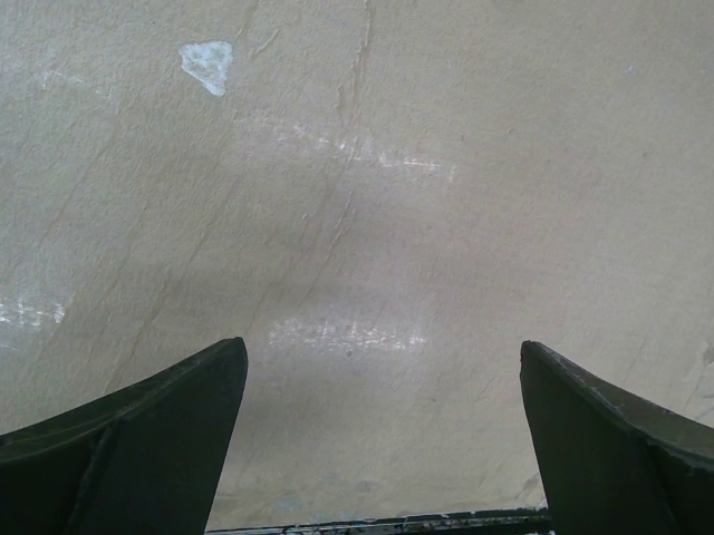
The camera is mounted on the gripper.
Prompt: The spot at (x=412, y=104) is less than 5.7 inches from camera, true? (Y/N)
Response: N

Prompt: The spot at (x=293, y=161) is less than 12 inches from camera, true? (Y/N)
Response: Y

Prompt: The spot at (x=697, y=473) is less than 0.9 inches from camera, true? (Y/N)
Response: N

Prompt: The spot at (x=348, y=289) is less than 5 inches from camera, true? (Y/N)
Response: N

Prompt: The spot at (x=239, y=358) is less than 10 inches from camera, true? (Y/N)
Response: Y

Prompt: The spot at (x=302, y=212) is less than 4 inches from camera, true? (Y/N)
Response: N

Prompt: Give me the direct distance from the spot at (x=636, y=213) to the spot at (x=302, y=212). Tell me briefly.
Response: About 7.0 inches, straight-line.

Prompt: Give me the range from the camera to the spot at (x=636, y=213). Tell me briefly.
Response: 9.5 inches, roughly.

